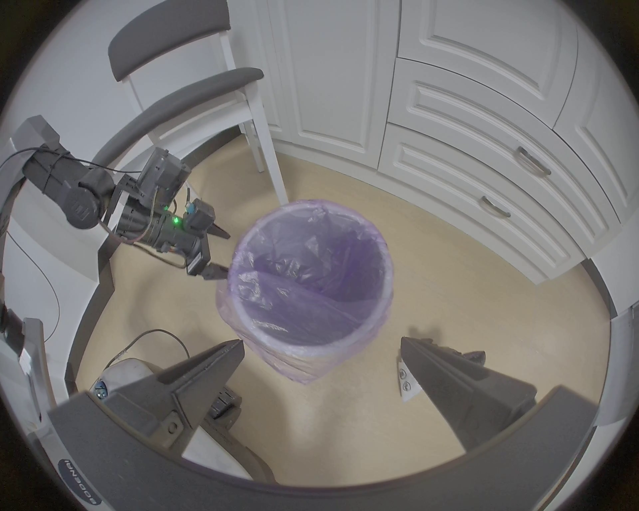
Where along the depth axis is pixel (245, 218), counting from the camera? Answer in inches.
About 23.9 inches.
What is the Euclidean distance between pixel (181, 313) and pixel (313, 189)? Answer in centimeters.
About 64.7 centimeters.
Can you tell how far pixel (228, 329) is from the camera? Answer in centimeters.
About 42.3 centimeters.
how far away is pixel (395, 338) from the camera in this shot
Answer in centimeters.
About 39.4 centimeters.
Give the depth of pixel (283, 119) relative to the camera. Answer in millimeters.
About 595 millimeters.
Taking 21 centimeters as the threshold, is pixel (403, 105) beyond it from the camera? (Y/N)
Y.
